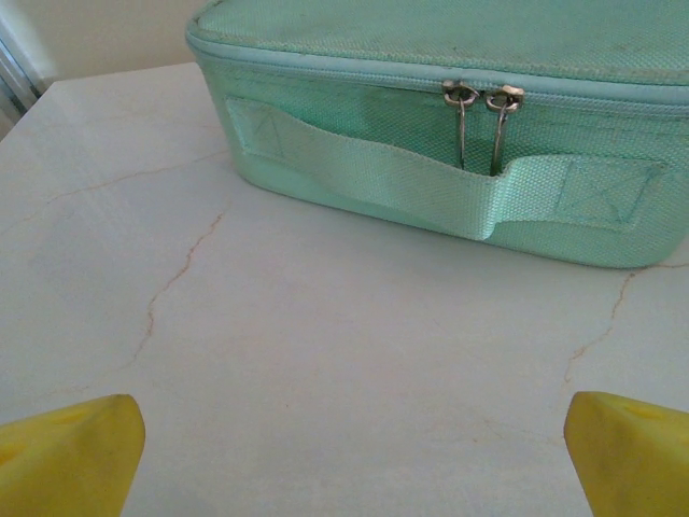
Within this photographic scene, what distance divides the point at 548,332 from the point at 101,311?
0.675 ft

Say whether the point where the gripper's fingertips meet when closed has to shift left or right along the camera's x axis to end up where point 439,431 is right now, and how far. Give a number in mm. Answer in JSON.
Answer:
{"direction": "right", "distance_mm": 32}

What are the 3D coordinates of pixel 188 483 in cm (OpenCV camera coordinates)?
(-5.6, 8.0, 15.0)

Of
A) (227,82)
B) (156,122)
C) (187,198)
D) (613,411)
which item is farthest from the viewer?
(156,122)

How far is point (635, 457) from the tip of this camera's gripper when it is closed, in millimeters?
53

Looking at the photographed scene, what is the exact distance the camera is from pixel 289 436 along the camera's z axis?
0.156m

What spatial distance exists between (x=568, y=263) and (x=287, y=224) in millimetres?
140

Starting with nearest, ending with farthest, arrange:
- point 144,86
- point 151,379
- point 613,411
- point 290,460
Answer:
point 613,411, point 290,460, point 151,379, point 144,86

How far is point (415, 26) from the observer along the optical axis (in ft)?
0.561

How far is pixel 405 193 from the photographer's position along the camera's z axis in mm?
181

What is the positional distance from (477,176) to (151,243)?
177mm

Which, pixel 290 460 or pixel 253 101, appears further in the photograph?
pixel 253 101

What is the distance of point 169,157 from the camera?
0.944 feet

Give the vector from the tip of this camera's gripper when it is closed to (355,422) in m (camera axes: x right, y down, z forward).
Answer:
(0.002, 0.026, 0.063)

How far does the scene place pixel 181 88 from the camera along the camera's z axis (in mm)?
356

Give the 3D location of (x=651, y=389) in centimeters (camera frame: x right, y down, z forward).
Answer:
(11.1, 4.7, 15.1)

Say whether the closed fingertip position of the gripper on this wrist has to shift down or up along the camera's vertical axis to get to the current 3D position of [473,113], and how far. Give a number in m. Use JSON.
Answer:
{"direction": "up", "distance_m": 0.087}

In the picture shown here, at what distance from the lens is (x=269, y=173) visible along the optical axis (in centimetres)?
23.7

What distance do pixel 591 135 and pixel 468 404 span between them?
10.4 centimetres

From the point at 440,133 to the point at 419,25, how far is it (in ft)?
0.153

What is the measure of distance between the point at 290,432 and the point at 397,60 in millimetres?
143

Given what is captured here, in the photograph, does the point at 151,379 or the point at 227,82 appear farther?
the point at 227,82

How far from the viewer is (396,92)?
162mm

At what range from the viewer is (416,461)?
0.476 feet

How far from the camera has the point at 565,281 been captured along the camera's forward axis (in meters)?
0.185

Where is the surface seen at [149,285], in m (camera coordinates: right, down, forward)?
(-0.100, 0.014, 0.214)
